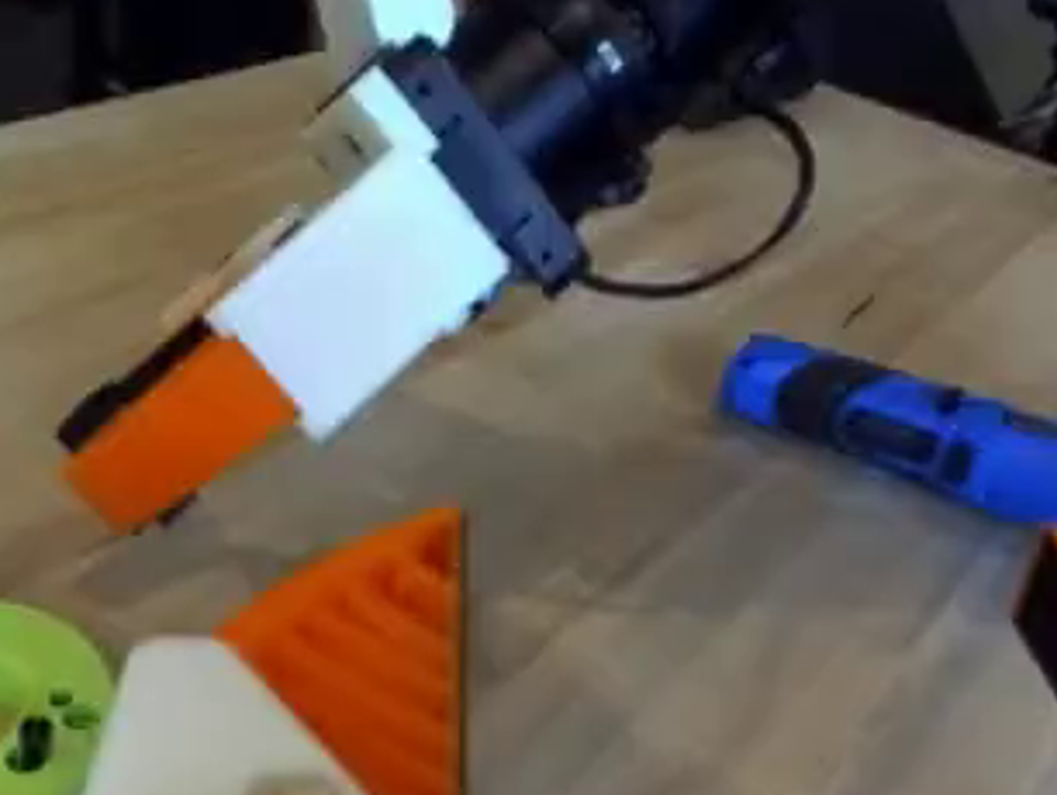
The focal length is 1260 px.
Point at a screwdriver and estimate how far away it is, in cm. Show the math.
Location: (1031, 471)
Opposite edges: (998, 517), (1030, 415)
Size in the image = sqrt((1030 - 998)^2 + (517 - 415)^2) = 107 px
Physical size ≈ 4.3 cm
Depth = focal length * physical size / size in the image = 1260 * 4.3 / 107 = 50.6 cm
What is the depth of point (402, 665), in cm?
13.0
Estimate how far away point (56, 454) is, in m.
0.476
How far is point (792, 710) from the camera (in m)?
0.419
